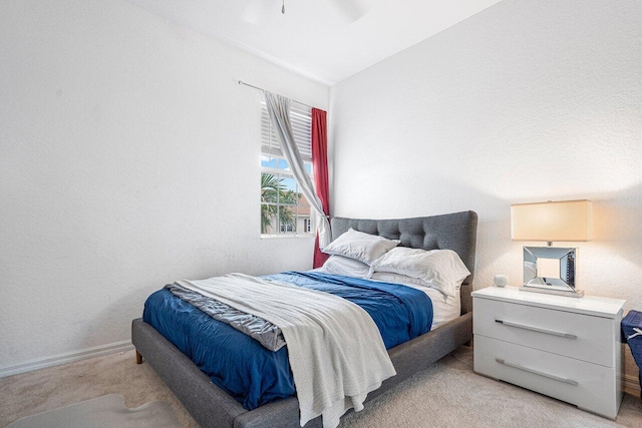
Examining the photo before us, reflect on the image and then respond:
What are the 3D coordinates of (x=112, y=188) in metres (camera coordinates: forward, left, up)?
(2.70, 1.76, 0.21)

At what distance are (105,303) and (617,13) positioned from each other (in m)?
4.36

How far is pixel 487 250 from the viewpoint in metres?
2.77

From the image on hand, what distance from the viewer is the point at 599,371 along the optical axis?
1.73 meters

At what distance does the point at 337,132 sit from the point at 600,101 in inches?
105

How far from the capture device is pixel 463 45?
2979 mm

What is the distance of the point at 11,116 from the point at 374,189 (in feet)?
10.6

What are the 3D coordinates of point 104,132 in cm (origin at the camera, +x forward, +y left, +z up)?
(267, 181, 68)

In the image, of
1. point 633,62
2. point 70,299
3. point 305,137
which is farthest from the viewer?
point 305,137

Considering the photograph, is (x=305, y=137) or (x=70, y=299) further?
(x=305, y=137)

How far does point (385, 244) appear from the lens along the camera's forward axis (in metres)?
3.04

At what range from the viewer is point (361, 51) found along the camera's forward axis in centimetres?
350

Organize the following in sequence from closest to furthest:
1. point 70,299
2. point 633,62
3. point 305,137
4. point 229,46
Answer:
point 633,62 → point 70,299 → point 229,46 → point 305,137

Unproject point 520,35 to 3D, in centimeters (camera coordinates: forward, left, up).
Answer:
(261, -162, 145)

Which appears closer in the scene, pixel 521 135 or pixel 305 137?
pixel 521 135

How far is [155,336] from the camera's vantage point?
204cm

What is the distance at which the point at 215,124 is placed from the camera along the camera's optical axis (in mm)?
3301

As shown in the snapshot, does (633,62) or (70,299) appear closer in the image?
(633,62)

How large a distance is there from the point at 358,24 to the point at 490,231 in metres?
2.24

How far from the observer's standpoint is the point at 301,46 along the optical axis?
11.1 ft

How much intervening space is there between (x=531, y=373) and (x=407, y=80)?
112 inches

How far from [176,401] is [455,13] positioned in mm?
3712

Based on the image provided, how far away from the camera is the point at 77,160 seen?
2549mm
